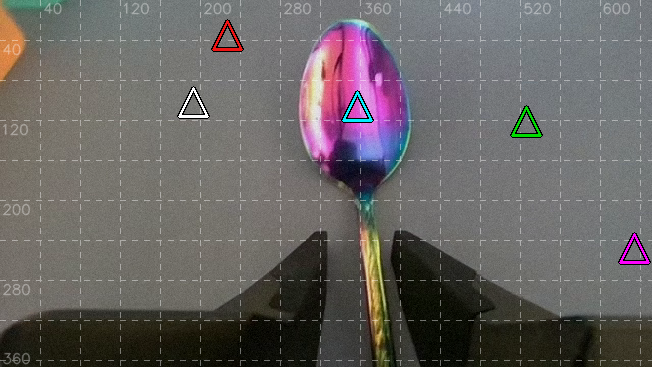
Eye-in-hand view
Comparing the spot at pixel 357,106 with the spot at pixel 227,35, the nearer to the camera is the spot at pixel 357,106.
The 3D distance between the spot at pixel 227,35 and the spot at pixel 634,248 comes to 0.17 metres.
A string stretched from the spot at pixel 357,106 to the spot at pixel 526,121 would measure 0.06 metres.
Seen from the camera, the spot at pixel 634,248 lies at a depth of 0.10 metres.
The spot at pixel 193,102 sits 0.13 metres from the camera.
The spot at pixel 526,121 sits 0.12 metres from the camera.
